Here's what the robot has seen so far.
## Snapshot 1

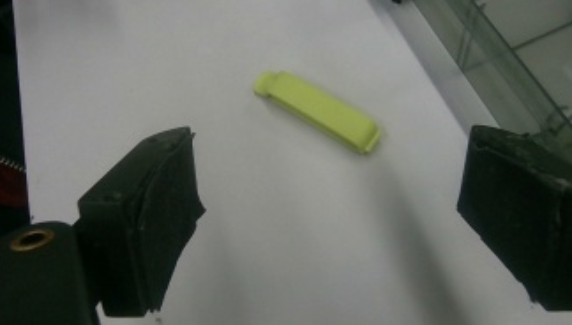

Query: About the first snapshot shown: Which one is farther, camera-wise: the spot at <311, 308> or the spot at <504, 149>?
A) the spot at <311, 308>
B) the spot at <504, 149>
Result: A
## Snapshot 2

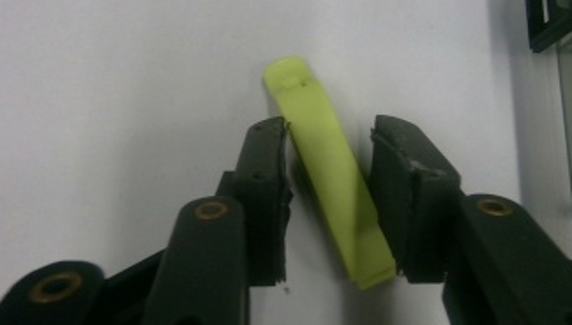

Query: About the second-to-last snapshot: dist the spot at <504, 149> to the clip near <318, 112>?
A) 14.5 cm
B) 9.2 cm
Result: B
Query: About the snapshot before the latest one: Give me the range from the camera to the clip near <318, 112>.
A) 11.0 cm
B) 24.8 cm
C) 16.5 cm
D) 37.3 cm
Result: C
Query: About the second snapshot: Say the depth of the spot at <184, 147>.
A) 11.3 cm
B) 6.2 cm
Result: A
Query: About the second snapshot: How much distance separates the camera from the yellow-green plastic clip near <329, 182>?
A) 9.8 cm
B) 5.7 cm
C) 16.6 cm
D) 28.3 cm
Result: A
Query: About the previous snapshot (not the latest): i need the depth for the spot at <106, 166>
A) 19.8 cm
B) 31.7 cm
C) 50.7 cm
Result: A
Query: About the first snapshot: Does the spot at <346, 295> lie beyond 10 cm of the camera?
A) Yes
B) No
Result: A
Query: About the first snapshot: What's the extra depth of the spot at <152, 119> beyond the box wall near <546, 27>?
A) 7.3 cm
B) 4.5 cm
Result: B
